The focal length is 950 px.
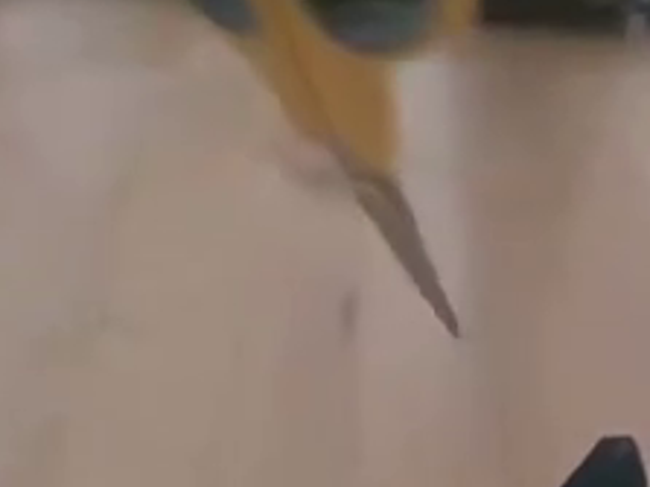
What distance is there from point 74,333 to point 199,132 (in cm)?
14.1

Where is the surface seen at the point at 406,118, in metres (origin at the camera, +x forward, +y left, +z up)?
(0.490, -0.043, 0.063)

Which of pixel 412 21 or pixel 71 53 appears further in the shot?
pixel 71 53

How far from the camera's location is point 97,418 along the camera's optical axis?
1.086ft

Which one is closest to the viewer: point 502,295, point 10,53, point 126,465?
point 126,465

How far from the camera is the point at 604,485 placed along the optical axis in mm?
83

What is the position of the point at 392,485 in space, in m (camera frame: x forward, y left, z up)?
(0.306, -0.021, -0.078)

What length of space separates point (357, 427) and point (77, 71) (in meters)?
0.267

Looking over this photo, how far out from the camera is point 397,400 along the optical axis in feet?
1.102

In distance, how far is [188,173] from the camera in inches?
17.47

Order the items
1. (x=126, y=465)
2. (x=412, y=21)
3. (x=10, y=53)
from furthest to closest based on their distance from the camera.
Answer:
(x=10, y=53) > (x=126, y=465) > (x=412, y=21)

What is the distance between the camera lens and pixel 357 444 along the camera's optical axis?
1.050 ft

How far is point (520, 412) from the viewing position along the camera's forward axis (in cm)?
33.1

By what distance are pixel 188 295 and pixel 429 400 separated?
0.338 ft

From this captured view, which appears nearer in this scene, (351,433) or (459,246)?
(351,433)

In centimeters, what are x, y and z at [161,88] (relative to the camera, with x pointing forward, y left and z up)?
(50.2, 7.5, 7.4)

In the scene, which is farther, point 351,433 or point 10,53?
point 10,53

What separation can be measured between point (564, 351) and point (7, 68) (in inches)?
12.14

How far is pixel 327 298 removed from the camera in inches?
14.92

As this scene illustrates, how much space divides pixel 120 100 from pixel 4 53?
70mm

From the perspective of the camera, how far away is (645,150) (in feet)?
1.558

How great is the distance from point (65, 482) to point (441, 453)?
4.56 inches

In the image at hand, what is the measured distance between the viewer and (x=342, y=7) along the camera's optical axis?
0.172 m
